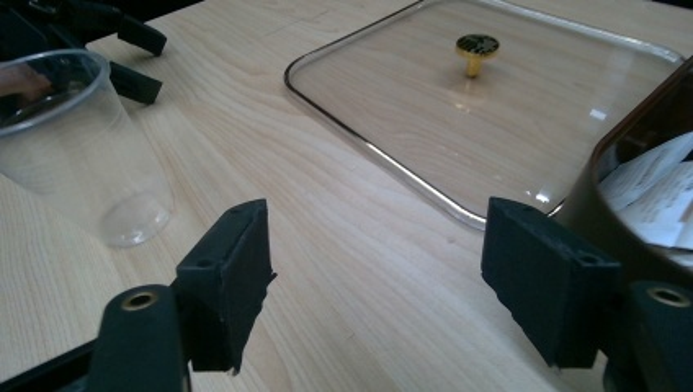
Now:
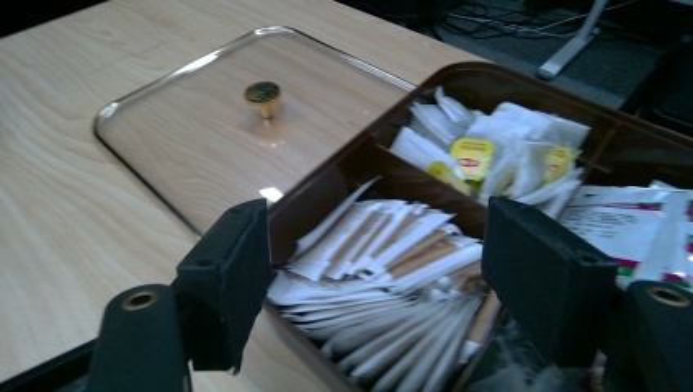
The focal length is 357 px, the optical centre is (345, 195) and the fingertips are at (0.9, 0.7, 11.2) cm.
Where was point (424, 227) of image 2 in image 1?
out of view
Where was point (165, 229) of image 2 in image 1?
[385, 184]
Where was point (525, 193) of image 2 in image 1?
out of view
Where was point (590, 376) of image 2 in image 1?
out of view
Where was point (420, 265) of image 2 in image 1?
out of view
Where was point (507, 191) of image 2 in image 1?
out of view
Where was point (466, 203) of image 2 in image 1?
out of view
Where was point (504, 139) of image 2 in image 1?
out of view
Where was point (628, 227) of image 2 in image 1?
out of view
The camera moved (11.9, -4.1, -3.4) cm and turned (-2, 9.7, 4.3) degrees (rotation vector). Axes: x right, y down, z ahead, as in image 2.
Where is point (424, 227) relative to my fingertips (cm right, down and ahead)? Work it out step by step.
In image 1: out of view, so can't triangulate
Depth ≈ 22.0 cm
Right of the camera = (x - centre x) * depth / focal length = (424 - 345) * 22.0 / 357 = 4.9 cm
Down from the camera = (y - centre y) * depth / focal length = (227 - 195) * 22.0 / 357 = 2.0 cm
Offset = (right, down, depth) - fingertips = (4.9, 2.0, 22.0) - (0.9, 0.7, 11.2) = (4.0, 1.3, 10.8) cm
Between the fingers? no
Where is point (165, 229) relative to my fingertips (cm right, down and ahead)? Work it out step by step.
In image 1: (385, 184)
Lens distortion: small
Without the rotation = (385, 184) rotated by (2, -9.7, -4.3) degrees = (323, 171)
Parallax in x = 323 - 165 = 158 px
Pixels from centre = 323 - 345 = -22 px
Depth = (focal length * move right - pixels from centre * move ahead) / parallax = (357 * 11.9 - (-22) * (-3.4)) / 158 = (4248.3 - 74.8) / 158 = 4173.5 / 158 = 26.4 cm
Right of the camera = (x - centre x) * depth / focal length = (165 - 345) * 26.4 / 357 = -13.3 cm
Down from the camera = (y - centre y) * depth / focal length = (229 - 195) * 26.4 / 357 = 2.5 cm
Offset = (right, down, depth) - fingertips = (-13.3, 2.5, 26.4) - (0.9, 0.7, 11.2) = (-14.2, 1.8, 15.2) cm
Between the fingers? no
